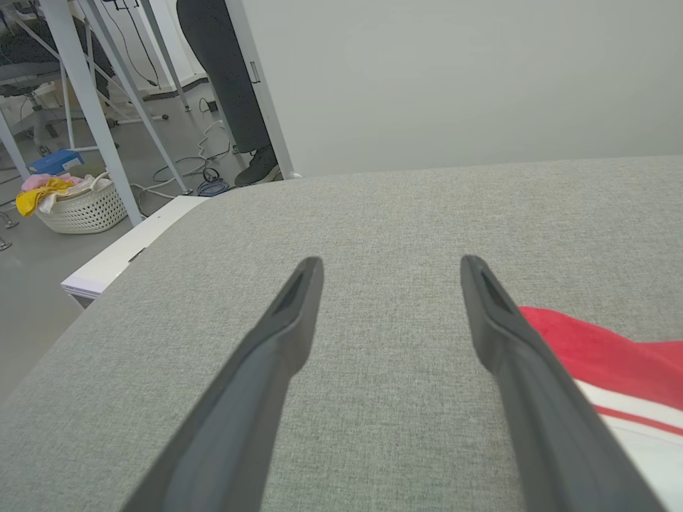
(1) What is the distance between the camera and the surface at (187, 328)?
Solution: 27.1 cm
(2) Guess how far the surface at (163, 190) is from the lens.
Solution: 147.7 cm
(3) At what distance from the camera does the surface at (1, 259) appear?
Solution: 137.4 cm
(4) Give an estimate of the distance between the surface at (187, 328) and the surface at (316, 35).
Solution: 49.9 cm
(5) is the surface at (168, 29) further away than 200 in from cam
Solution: no
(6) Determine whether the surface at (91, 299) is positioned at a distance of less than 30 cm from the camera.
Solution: no
